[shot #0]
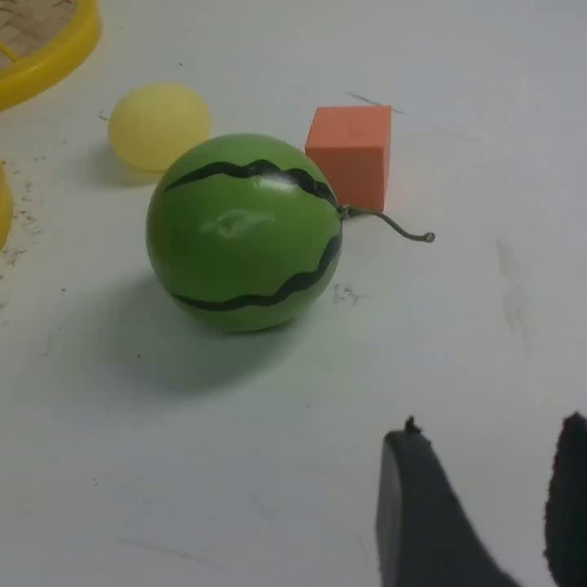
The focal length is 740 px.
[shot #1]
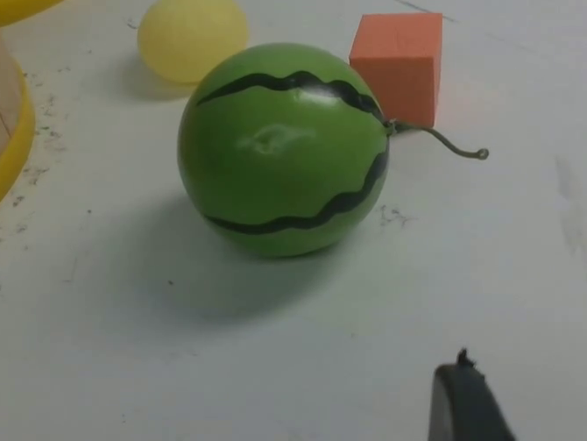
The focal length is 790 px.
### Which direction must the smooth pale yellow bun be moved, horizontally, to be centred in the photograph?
right

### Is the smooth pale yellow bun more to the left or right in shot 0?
left

